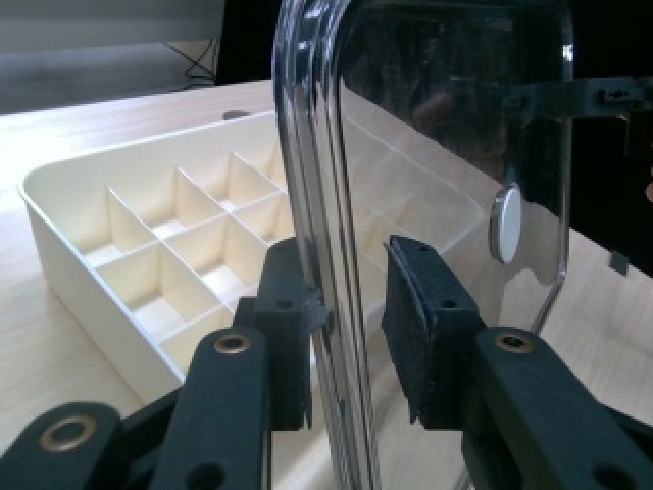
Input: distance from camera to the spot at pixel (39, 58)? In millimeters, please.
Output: Roughly 1717 mm.
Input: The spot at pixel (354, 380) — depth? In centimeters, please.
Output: 9.1 cm, roughly.
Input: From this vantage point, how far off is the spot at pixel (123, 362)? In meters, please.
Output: 0.237 m from the camera.
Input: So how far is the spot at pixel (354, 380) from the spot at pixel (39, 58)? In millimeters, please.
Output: ~2144 mm
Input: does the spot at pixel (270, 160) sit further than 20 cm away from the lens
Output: yes
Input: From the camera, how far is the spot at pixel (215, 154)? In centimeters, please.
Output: Estimated at 36.6 cm.
